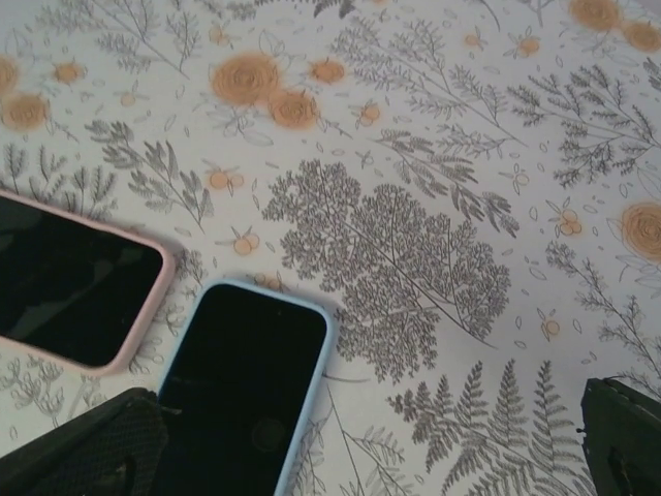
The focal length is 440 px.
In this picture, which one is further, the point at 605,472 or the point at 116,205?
the point at 116,205

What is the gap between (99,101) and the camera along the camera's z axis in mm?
303

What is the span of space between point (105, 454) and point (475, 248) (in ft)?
0.716

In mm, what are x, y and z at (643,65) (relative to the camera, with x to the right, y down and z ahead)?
(225, -131, 299)

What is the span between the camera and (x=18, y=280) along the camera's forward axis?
9.80 inches

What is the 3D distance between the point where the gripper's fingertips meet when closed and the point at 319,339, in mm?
136

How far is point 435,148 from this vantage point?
0.923 feet

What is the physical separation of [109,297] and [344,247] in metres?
0.128

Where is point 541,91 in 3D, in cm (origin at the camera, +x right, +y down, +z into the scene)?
(14.6, -10.8, 29.4)

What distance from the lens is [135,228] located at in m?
0.269

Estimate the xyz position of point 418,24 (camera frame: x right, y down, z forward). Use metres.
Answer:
(0.065, -0.163, 0.319)

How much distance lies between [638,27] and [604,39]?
0.104 ft

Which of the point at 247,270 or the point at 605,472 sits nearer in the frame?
the point at 605,472

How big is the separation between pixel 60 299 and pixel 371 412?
174 millimetres

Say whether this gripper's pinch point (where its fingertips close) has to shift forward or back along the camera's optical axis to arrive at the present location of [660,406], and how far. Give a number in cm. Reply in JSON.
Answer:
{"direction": "back", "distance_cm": 2.3}

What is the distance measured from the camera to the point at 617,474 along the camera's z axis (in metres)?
0.081

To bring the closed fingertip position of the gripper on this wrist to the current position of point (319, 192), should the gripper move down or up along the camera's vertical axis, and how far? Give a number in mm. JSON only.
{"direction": "up", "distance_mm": 68}

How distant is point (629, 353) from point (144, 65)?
35.4 centimetres

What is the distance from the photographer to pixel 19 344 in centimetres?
23.7

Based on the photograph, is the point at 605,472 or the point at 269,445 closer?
the point at 605,472

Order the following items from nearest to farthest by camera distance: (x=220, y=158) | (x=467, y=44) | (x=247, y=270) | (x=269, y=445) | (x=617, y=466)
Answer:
1. (x=617, y=466)
2. (x=269, y=445)
3. (x=247, y=270)
4. (x=220, y=158)
5. (x=467, y=44)

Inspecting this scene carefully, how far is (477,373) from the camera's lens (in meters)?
0.231

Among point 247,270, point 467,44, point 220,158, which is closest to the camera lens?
point 247,270

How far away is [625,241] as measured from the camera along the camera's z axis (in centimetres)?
25.3

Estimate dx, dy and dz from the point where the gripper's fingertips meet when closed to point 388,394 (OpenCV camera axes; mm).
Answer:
(21, 42, 135)

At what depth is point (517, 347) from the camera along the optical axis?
23.5cm
